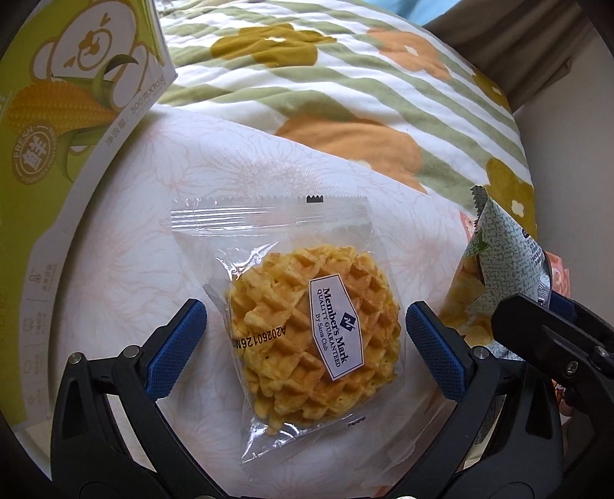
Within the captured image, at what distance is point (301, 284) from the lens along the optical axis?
0.084m

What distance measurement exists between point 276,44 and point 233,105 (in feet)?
0.814

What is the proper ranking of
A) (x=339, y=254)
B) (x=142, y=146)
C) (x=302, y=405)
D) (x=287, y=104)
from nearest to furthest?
(x=302, y=405)
(x=339, y=254)
(x=142, y=146)
(x=287, y=104)

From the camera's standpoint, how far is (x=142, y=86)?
0.338 ft

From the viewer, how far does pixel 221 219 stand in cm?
11.9

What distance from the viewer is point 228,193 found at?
0.407 feet

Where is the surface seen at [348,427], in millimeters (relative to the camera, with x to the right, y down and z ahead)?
(23, 107, 98)

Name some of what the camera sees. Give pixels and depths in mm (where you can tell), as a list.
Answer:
- white floral cloth (127, 246): 105 mm
- green corn-print box (58, 127)

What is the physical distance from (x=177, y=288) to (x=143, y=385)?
0.214 feet

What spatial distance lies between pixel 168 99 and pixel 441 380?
0.511 metres

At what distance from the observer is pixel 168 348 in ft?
0.217

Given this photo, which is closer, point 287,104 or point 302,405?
point 302,405

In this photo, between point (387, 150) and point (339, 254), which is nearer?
point (339, 254)

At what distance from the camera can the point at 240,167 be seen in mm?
130

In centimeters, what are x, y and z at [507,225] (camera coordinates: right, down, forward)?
(7.3, -0.4, 6.3)

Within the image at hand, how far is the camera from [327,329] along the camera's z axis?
0.081 meters

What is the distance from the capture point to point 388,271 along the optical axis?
0.128 metres

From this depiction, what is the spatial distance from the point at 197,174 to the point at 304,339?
0.345 ft
